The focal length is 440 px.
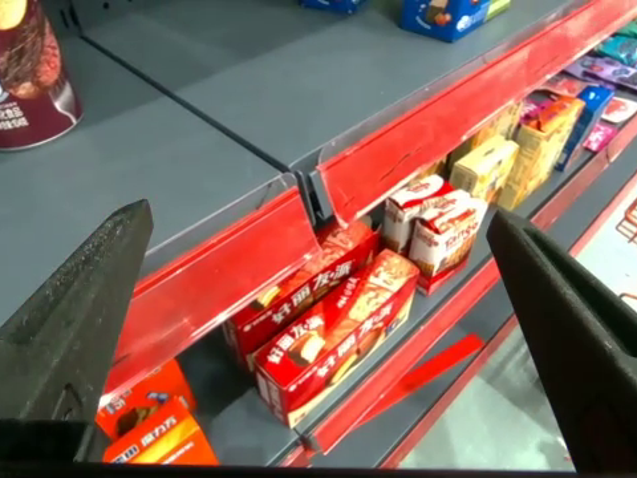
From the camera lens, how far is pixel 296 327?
52.0 cm

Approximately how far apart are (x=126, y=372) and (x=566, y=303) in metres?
0.180

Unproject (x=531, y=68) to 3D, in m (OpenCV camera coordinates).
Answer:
(0.166, -0.134, 0.356)

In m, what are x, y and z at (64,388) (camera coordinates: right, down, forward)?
(-0.046, 0.027, 0.075)

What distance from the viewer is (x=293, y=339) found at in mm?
508

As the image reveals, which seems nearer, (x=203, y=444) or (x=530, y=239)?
(x=530, y=239)

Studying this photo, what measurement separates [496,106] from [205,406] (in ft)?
1.581

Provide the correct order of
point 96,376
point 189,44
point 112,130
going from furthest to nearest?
1. point 189,44
2. point 112,130
3. point 96,376

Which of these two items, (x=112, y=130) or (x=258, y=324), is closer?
(x=112, y=130)

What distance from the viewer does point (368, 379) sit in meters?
0.610

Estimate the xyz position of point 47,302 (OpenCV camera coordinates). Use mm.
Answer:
(-54, 13, 82)

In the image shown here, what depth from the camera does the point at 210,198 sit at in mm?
213

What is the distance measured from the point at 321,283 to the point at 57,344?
52.5 centimetres

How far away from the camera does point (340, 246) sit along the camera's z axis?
23.92 inches

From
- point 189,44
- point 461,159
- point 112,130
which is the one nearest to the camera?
point 112,130

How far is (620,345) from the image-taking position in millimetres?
86

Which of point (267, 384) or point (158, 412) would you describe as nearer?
point (158, 412)

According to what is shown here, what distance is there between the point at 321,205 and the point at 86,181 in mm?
129

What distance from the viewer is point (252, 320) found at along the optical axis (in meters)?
0.535

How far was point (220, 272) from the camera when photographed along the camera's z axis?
0.215m

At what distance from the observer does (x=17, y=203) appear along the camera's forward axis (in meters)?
0.221

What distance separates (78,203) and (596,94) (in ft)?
3.018
